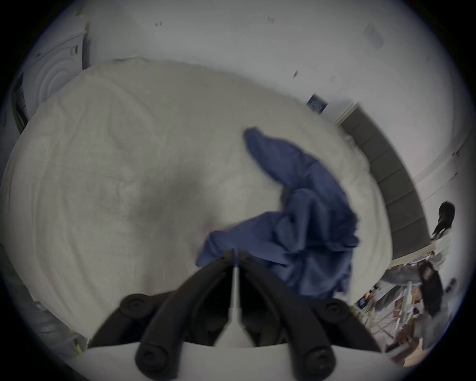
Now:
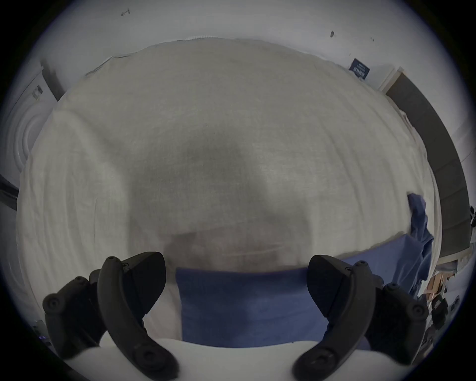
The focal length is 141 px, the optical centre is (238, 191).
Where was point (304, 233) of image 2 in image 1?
[200, 134]
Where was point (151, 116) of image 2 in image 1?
[160, 95]
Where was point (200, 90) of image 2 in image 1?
[182, 91]
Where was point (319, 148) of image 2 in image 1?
[223, 118]
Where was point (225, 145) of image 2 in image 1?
[183, 108]
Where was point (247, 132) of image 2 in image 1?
[193, 107]
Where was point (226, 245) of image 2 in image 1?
[171, 128]
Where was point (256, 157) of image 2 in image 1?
[192, 113]
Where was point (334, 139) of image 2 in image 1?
[236, 118]
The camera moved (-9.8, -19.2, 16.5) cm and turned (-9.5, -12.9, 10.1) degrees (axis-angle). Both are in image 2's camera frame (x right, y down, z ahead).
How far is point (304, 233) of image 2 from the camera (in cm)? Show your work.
Same point in image 1: (200, 134)
Lens distortion: too large to triangulate
Depth ≈ 10.6 cm
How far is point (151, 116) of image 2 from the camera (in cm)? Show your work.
Same point in image 1: (160, 95)
Lens distortion: too large to triangulate
Depth ≈ 12.9 cm
